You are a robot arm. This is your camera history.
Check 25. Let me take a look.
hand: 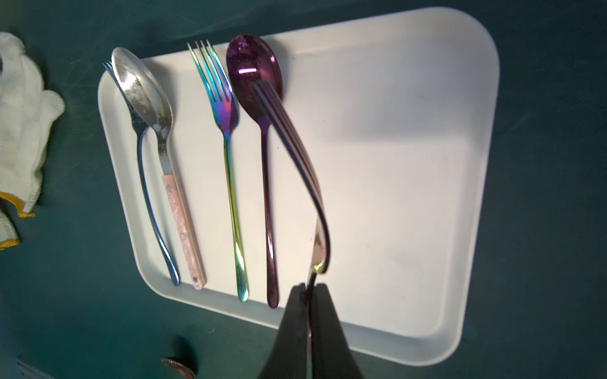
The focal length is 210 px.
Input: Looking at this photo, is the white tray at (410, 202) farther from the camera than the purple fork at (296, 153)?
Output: Yes.
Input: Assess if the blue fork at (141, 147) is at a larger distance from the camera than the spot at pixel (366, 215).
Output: Yes.
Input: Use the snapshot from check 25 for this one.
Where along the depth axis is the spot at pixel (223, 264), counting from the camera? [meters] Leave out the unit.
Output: 0.213
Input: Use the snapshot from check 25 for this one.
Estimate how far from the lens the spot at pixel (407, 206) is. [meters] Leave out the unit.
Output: 0.147
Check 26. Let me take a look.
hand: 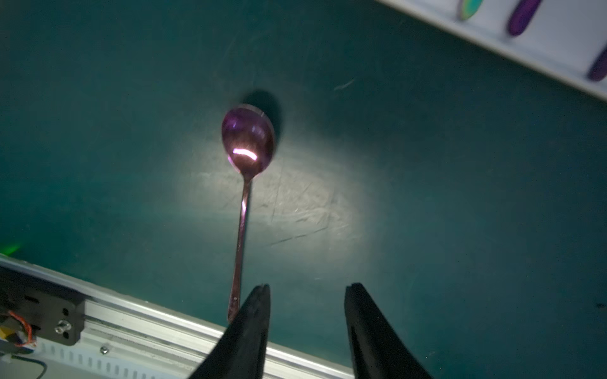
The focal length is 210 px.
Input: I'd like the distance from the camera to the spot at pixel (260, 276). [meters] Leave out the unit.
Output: 0.206
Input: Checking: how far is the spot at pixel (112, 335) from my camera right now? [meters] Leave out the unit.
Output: 0.238
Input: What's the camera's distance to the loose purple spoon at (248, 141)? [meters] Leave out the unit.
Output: 0.151
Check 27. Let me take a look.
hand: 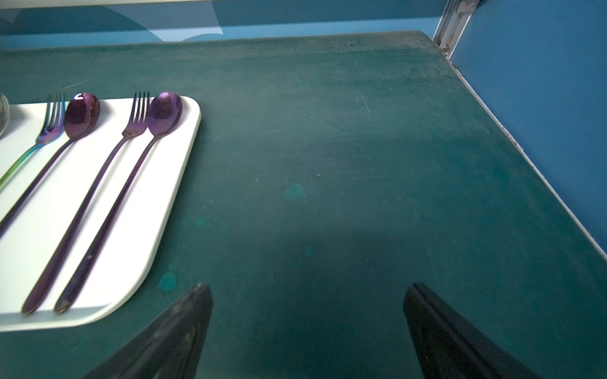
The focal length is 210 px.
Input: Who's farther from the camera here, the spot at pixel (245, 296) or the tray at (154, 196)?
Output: tray at (154, 196)
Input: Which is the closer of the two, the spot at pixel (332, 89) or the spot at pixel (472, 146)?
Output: spot at pixel (472, 146)
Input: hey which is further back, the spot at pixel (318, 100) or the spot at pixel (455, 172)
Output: spot at pixel (318, 100)
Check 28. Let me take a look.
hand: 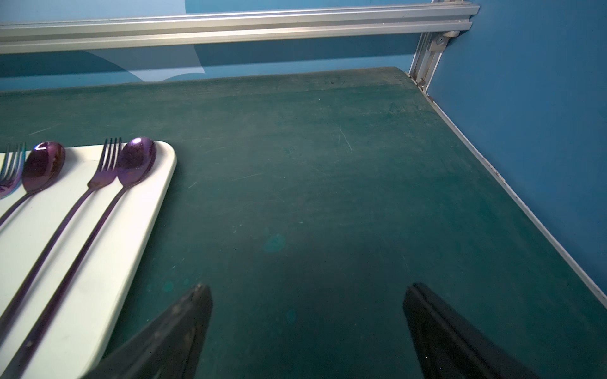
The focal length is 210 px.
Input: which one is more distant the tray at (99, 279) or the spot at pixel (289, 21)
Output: spot at pixel (289, 21)
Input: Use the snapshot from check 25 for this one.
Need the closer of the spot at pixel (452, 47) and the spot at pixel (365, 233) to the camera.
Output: spot at pixel (452, 47)
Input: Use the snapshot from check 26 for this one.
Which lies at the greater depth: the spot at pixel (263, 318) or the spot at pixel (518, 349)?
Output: spot at pixel (518, 349)
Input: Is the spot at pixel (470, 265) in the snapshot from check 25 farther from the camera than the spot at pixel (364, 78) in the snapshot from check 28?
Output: No.
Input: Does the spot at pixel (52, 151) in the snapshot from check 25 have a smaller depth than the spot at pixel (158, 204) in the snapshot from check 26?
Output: No.
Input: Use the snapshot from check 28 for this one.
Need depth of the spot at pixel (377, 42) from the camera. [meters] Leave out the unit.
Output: 0.404
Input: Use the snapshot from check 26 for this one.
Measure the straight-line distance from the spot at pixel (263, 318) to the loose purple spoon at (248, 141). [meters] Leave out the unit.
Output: 0.105
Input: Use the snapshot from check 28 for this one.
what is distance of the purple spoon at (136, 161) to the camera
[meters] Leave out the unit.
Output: 0.247
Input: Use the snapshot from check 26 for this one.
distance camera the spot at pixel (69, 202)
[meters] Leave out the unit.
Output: 0.189
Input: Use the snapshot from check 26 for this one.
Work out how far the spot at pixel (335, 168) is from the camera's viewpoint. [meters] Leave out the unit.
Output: 0.171
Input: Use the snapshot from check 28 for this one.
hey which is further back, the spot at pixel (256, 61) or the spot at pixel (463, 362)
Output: spot at pixel (256, 61)
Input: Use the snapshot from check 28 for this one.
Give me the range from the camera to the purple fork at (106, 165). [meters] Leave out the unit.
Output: 0.247
